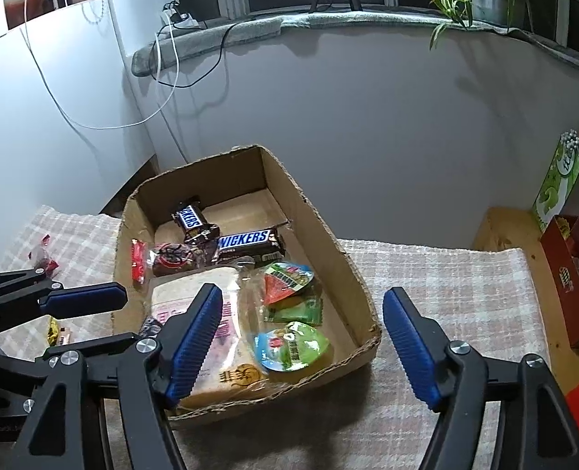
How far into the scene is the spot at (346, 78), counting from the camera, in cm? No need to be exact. I'd estimate 49 centimetres.
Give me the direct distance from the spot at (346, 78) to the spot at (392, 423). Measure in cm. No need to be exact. 56 centimetres
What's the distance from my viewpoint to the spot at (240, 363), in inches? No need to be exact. Approximately 6 inches.
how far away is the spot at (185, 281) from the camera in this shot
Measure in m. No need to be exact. I'd say 0.22 metres.
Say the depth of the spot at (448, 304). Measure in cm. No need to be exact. The depth is 21 centimetres.
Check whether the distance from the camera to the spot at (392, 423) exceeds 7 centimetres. yes
